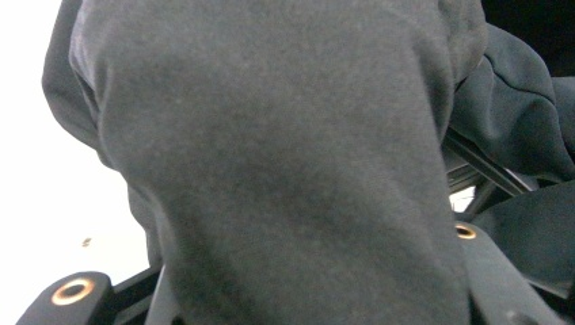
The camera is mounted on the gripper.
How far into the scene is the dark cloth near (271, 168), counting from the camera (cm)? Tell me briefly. In camera coordinates, the dark cloth near (271, 168) has a depth of 5.9 cm.
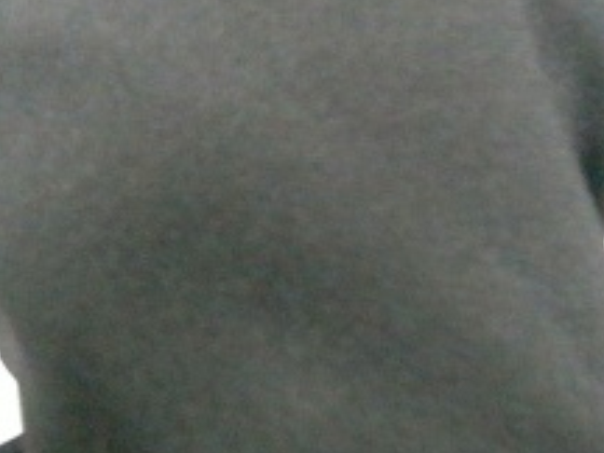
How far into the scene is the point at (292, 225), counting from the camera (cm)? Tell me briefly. In camera coordinates, the point at (292, 225) has a depth of 5.8 cm.
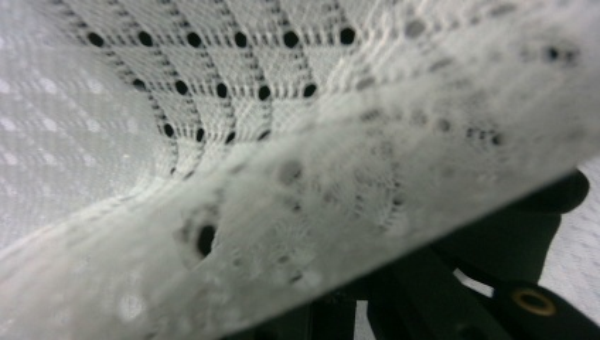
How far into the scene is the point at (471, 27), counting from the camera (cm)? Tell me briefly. In camera coordinates, the point at (471, 27) has a depth of 12.8 cm.
